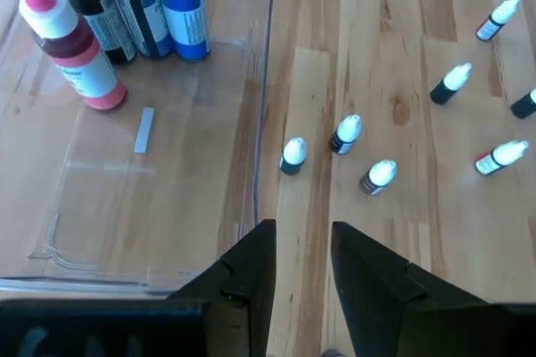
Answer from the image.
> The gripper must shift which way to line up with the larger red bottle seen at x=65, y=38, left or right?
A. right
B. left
B
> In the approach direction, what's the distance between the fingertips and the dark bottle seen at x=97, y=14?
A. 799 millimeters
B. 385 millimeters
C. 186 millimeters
C
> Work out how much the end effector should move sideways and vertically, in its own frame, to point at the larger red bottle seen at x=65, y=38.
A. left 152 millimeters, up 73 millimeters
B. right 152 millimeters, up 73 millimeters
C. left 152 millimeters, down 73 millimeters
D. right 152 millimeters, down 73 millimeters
A
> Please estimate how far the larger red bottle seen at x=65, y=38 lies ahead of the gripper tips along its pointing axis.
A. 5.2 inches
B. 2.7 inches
A
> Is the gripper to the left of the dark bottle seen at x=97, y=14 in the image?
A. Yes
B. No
B
